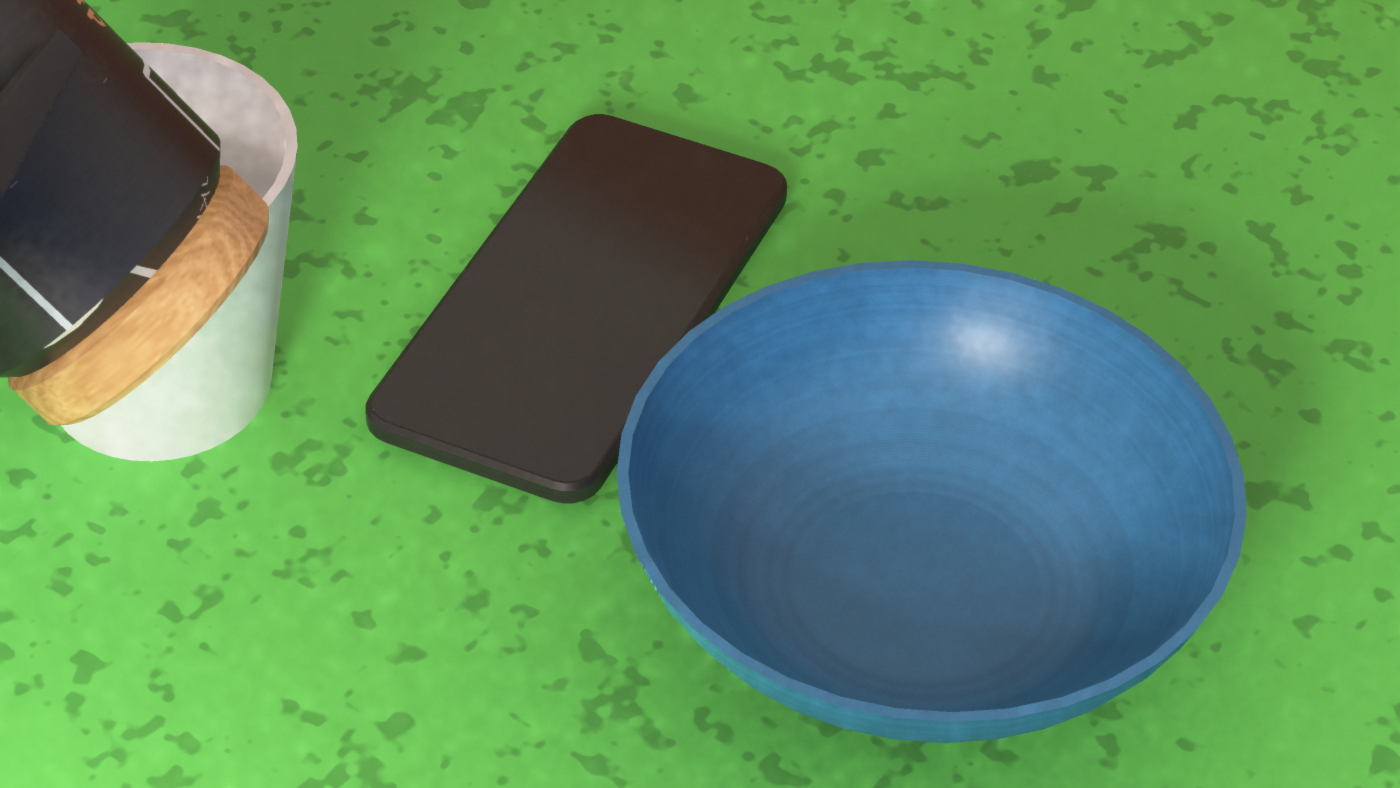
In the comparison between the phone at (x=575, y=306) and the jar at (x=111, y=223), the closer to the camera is the jar.
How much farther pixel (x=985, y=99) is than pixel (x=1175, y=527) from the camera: 159 mm.
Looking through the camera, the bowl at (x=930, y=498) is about 849 mm away.
